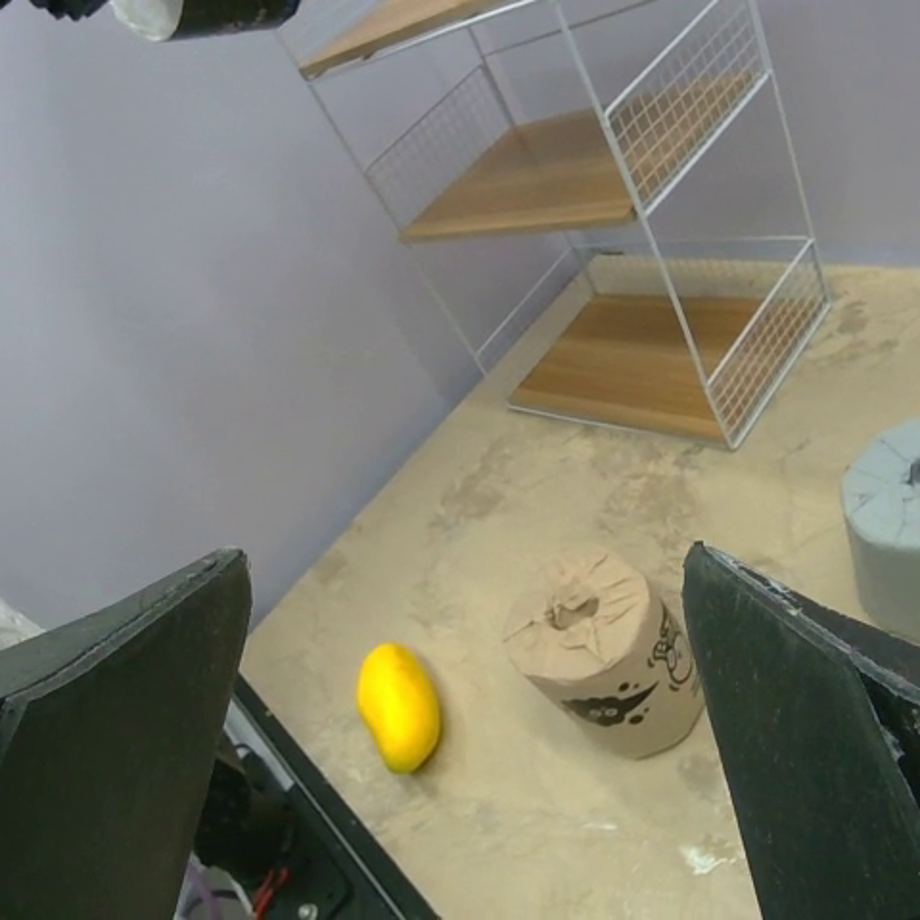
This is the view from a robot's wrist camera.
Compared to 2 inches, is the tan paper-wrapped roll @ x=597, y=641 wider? yes
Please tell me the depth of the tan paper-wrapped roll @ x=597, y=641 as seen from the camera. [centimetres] Maybe 47.4 centimetres.
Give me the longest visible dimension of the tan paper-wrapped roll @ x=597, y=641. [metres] Estimated 0.145 metres.
